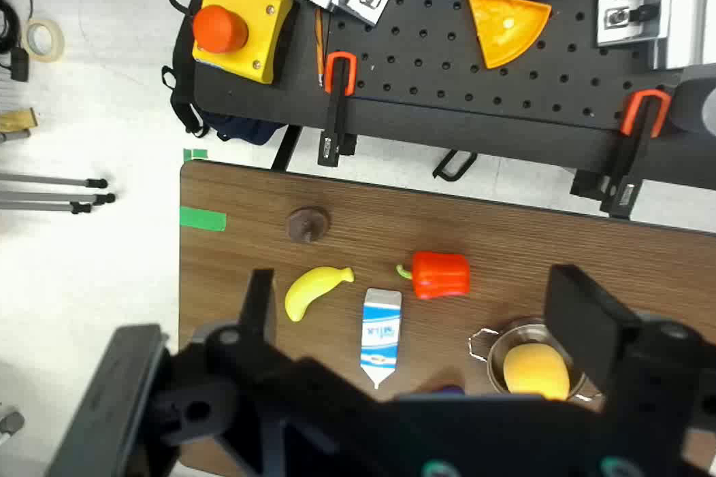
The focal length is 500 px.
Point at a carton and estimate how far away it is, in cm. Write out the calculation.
Location: (380, 335)
Edges: (377, 387), (383, 289)
Apparent size = sqrt((383 - 377)^2 + (387 - 289)^2) = 98 px
True size ≈ 11.3 cm
Depth = focal length * true size / apparent size = 500 * 11.3 / 98 = 57.7 cm
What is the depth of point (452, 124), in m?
0.50
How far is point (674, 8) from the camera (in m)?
0.39
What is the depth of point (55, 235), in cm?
156.4
